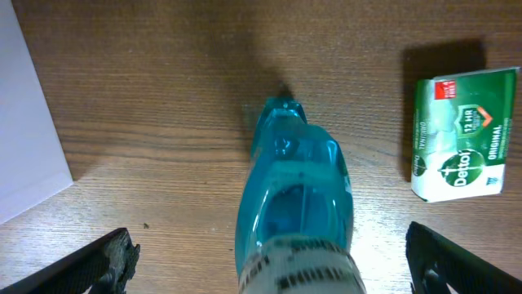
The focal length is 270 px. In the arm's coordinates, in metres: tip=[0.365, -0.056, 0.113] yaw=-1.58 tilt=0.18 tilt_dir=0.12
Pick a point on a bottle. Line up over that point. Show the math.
Bottle: at (294, 227)
Where the gripper would land: (263, 152)
Gap right in the picture: about 0.011 m
Gap up in the picture: about 0.017 m, after correcting for the viewing angle (in raw pixels, the point is below the landing spot)
Picture right, in the arm's axes = (cos(yaw), sin(yaw)) = (cos(-1.58), sin(-1.58)) = (-0.009, -1.000)
Picture up, in the arm's axes = (-sin(yaw), cos(yaw)) = (1.000, -0.009)
Move = gap right * picture right + gap up * picture up = 0.011 * (-0.009, -1.000) + 0.017 * (1.000, -0.009) = (0.017, -0.011) m
Target = tip + move = (0.365, -0.056) + (0.017, -0.011) = (0.382, -0.067) m
Distance to move = sqrt(0.017^2 + (-0.011)^2) = 0.02025 m
Already lined up (within 0.02 m)? 0.02025 >= 0.02, so no
